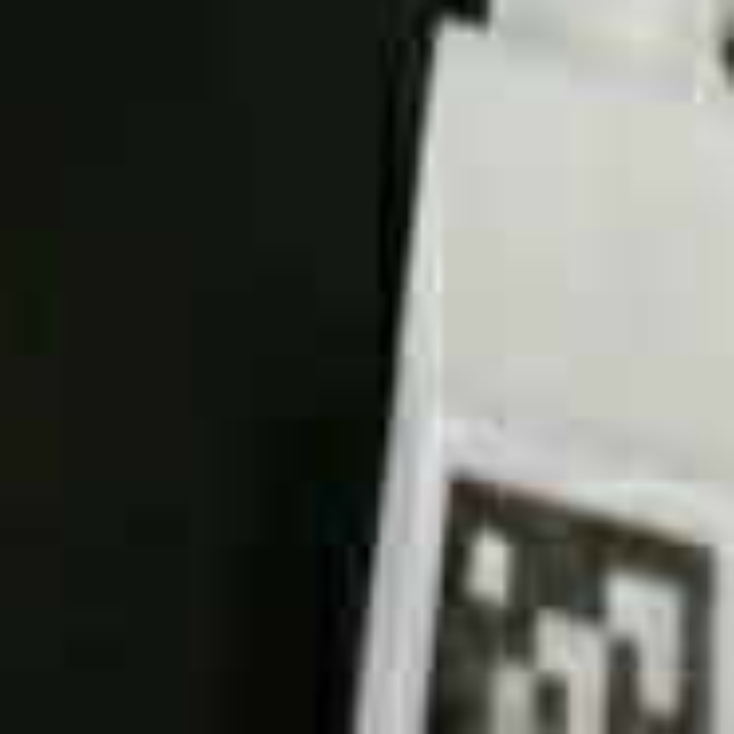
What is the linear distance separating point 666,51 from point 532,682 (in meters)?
0.04

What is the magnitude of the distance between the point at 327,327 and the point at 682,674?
5.3cm

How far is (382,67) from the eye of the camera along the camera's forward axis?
13.9 cm

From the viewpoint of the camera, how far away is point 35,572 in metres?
0.12

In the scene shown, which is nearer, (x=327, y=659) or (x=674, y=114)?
(x=674, y=114)

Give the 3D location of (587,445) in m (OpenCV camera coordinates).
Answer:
(0.016, 0.003, 0.092)

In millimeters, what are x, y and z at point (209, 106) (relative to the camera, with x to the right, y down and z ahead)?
(-17, -16, 138)

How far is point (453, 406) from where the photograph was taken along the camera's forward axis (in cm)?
9.3

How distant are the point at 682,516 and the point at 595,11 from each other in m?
0.03

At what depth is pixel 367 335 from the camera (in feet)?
0.42

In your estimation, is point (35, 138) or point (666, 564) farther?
point (35, 138)

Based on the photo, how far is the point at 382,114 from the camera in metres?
0.14

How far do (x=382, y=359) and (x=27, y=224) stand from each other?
0.127 feet

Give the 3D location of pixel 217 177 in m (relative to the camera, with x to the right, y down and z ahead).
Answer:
(-0.016, -0.012, 0.136)

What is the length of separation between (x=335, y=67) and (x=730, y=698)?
2.67 inches

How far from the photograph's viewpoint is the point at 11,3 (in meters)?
0.14

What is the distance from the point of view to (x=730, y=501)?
9.0cm

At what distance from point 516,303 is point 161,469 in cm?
4.6

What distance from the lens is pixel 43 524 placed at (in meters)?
0.13

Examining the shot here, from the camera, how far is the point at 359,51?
0.14 m

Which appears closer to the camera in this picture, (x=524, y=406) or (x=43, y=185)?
(x=524, y=406)
